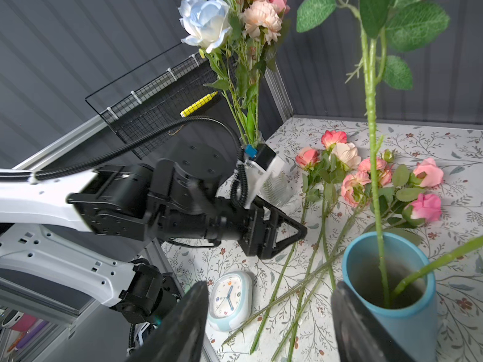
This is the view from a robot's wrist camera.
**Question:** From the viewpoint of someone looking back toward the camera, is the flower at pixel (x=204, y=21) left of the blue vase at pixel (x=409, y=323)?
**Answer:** no

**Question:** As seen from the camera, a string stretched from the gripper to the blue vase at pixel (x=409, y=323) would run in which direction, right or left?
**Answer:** right

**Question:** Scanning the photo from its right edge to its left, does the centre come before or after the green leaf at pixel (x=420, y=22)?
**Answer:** after

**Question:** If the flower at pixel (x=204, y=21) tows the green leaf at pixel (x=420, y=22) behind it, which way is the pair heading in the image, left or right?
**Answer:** left

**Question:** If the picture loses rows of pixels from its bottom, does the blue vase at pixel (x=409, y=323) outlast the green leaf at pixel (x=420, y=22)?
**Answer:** no

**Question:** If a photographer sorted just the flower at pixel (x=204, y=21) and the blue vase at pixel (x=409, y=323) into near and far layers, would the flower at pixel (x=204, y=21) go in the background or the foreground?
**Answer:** the background

